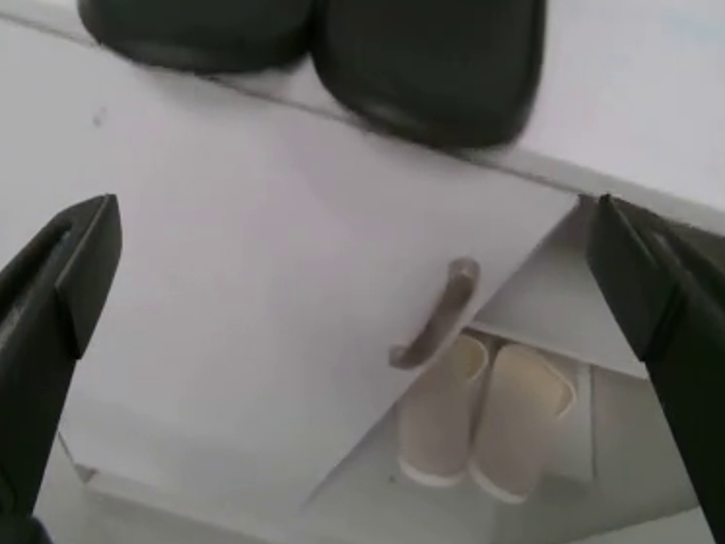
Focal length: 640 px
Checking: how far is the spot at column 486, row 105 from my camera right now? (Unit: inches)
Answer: 7.7 inches
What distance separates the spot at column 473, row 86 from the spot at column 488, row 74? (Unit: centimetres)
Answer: 0.7 centimetres
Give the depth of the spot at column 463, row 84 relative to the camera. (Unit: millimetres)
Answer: 195 millimetres
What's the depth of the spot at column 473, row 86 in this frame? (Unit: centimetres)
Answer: 19.5 centimetres
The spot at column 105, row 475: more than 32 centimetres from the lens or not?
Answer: Yes
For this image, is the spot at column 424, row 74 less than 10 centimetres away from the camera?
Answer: No
